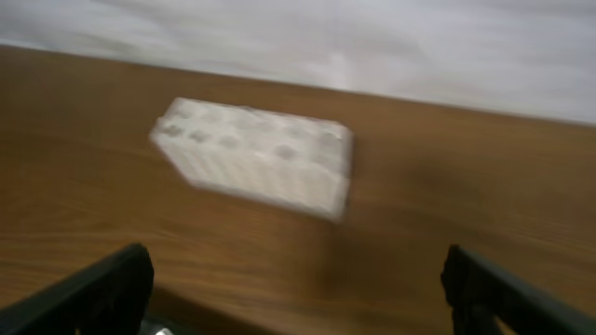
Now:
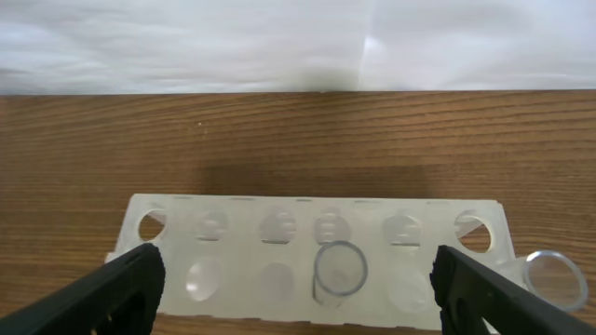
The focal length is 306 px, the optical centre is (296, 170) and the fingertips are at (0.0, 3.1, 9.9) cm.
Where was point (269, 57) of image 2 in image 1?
[277, 57]
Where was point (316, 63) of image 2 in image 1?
[304, 65]
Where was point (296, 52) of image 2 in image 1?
[292, 56]
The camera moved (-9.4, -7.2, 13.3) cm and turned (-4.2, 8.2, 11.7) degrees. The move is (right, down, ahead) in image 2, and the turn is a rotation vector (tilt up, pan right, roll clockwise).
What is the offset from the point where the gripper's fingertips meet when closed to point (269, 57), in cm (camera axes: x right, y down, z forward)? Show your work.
Match in image 1: (277, 57)
Lens distortion: small
Without the rotation = (277, 57) rotated by (4.2, -8.2, -11.7) degrees = (205, 39)
Disparity in x = 205 - 269 = -64 px
Pixels from centre = 205 - 296 = -91 px
Depth = (focal length · move right - pixels from centre · move ahead) / disparity = (306 · (-9.4) - (-91) · 13.3) / (-64) = (-2876.4 - (-1210.3)) / (-64) = -1666.1 / (-64) = 26.0 cm
Right of the camera = (x - centre x) · depth / focal length = (269 - 296) · 26.0 / 306 = -2.3 cm
Down from the camera = (y - centre y) · depth / focal length = (57 - 170) · 26.0 / 306 = -9.6 cm
From the fingertips = (right, down, depth) - fingertips = (-2.3, -9.6, 26.0) - (0.0, 3.1, 9.9) = (-2.3, -12.7, 16.1) cm
Between the fingers? no
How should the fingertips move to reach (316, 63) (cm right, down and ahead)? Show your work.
Match in image 1: (304, 65)
Lens distortion: small
Without the rotation = (304, 65) rotated by (4.2, -8.2, -11.7) degrees = (235, 43)
Disparity in x = 235 - 316 = -81 px
Pixels from centre = 235 - 296 = -61 px
Depth = (focal length · move right - pixels from centre · move ahead) / disparity = (306 · (-9.4) - (-61) · 13.3) / (-81) = (-2876.4 - (-811.3)) / (-81) = -2065.1 / (-81) = 25.5 cm
Right of the camera = (x - centre x) · depth / focal length = (316 - 296) · 25.5 / 306 = 1.7 cm
Down from the camera = (y - centre y) · depth / focal length = (63 - 170) · 25.5 / 306 = -8.9 cm
From the fingertips = (right, down, depth) - fingertips = (1.7, -8.9, 25.5) - (0.0, 3.1, 9.9) = (1.7, -12.0, 15.6) cm
Between the fingers? no
